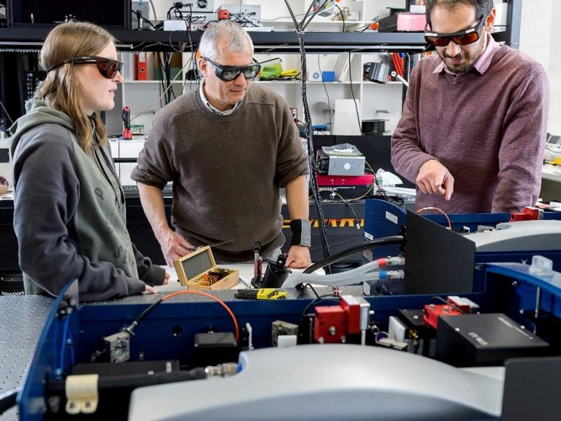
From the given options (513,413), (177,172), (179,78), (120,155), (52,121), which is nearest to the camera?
(513,413)

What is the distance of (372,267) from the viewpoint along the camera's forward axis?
135 cm

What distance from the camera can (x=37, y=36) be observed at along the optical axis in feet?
8.50

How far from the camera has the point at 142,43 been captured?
2727 mm

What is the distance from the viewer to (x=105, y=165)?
4.98 ft

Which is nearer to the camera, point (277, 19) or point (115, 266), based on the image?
point (115, 266)

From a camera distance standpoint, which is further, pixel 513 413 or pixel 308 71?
pixel 308 71

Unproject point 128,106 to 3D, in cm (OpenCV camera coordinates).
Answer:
(-143, -98, 532)

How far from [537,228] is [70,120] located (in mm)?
1092

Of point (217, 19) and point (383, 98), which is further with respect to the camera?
point (383, 98)

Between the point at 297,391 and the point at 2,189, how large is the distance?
10.1 feet

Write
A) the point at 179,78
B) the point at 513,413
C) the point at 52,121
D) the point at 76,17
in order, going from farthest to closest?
1. the point at 179,78
2. the point at 76,17
3. the point at 52,121
4. the point at 513,413

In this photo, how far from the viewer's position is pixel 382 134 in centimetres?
509

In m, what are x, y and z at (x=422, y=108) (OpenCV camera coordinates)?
(0.47, -0.34, 1.88)

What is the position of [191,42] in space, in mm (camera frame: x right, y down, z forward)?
(-413, -775, 2617)

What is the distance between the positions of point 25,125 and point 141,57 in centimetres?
408

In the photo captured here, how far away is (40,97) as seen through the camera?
1429 mm

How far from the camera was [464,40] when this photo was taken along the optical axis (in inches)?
61.6

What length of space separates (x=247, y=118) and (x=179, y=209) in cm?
43

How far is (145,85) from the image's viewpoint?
17.6 ft

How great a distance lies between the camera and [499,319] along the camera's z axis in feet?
2.57

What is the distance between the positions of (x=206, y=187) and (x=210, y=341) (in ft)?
4.15

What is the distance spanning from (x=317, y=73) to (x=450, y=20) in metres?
3.90
